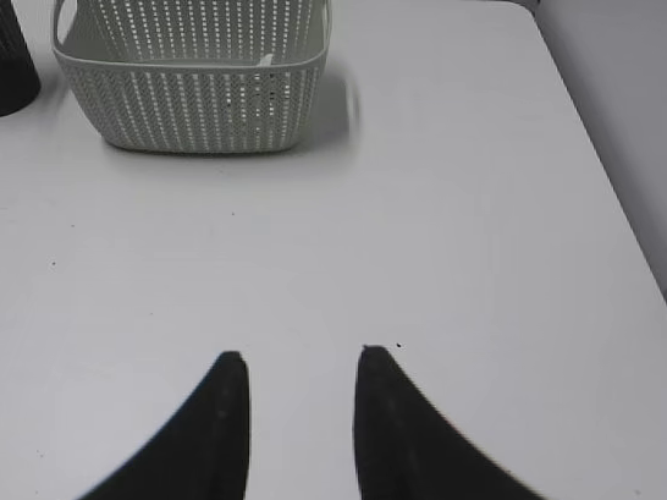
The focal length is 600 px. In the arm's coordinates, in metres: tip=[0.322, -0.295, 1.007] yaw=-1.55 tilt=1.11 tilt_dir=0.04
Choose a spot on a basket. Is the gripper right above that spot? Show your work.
Basket: pixel (193, 103)
Where the gripper would land: below the image
Gap right in the image ≈ -0.080 m
Gap up in the image ≈ 0.315 m
Image right, in the arm's axes = (cos(yaw), sin(yaw)) = (cos(-1.55), sin(-1.55)) = (0.021, -1.000)
Image up, in the arm's axes = (-sin(yaw), cos(yaw)) = (1.000, 0.021)
Move = gap right * image right + gap up * image up = -0.080 * (0.021, -1.000) + 0.315 * (1.000, 0.021) = (0.313, 0.087) m
Goal = tip + move = (0.322, -0.295) + (0.313, 0.087) = (0.635, -0.208) m
Length of the move = sqrt(0.313^2 + 0.087^2) = 0.325 m
Lined up (within 0.02 m)? 0.325 >= 0.02, so no
